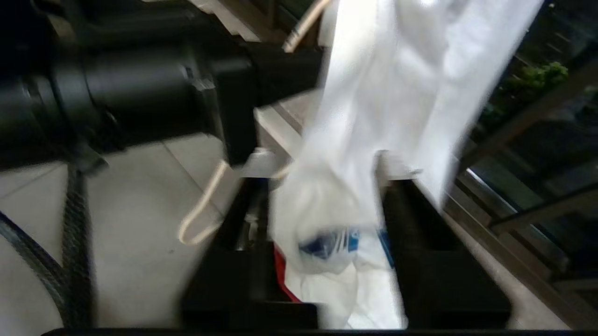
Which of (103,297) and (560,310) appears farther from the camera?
(103,297)

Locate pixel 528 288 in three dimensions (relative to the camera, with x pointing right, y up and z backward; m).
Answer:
(0.439, -0.232, -0.572)

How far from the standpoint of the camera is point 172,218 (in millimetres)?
815

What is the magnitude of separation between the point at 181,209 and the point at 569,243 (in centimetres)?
87.7

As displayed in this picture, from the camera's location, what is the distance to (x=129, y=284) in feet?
2.45

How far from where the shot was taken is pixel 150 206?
822 mm

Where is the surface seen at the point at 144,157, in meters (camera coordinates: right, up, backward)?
(-0.450, 0.029, -0.874)

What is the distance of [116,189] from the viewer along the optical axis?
832 millimetres

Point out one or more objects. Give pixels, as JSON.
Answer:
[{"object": "garment", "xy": [373, 84]}]

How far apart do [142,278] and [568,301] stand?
89.5 cm

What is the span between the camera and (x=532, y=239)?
0.58 meters

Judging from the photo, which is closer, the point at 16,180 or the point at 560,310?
the point at 560,310

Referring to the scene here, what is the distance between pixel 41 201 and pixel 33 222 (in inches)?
2.24

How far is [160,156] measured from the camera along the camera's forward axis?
2.886ft

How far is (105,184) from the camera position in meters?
0.84

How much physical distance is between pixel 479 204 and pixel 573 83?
30.3 cm

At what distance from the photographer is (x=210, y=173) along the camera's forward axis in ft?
2.87
